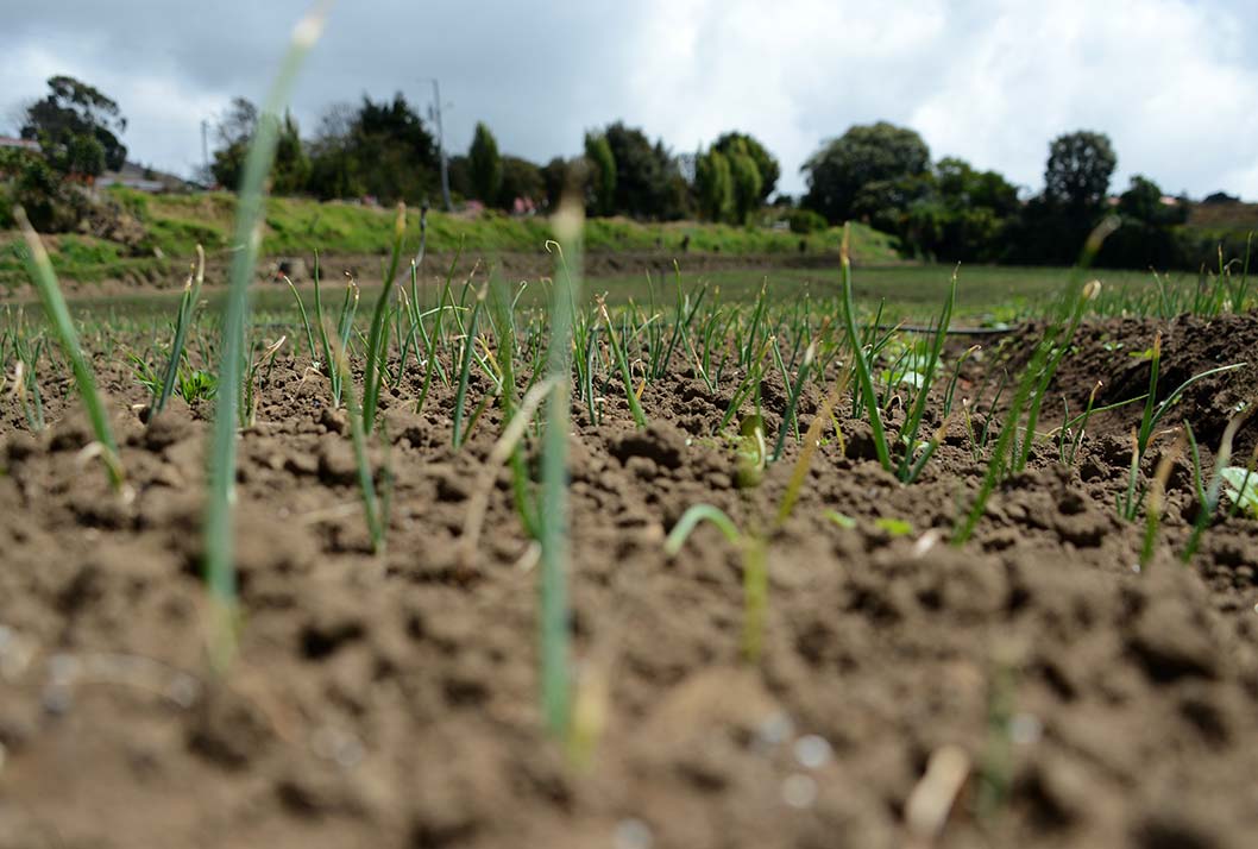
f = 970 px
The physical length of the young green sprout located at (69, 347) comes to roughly 140 millimetres.
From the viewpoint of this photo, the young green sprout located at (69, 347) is 454 millimetres away.
